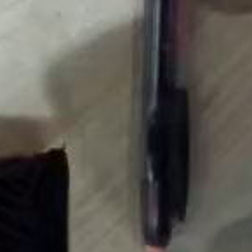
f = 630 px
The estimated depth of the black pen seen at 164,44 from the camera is 8.2 in.
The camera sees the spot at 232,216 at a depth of 9.0 in.
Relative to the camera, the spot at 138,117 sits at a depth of 8.6 in.
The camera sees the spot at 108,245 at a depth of 9.0 in.
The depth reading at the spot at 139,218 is 8.9 in.
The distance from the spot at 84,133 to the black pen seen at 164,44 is 1.6 in.
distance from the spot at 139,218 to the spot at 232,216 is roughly 1.3 in
